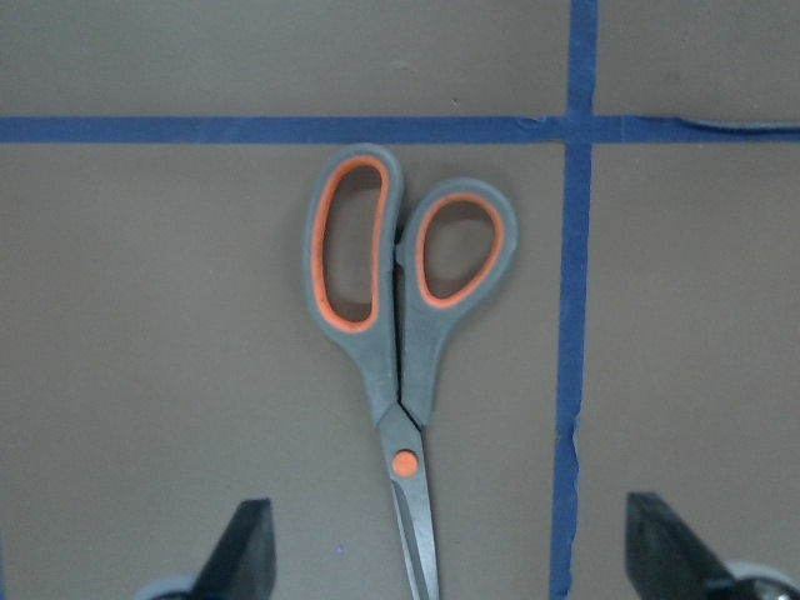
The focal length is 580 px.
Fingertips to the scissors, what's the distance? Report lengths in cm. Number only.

6.7

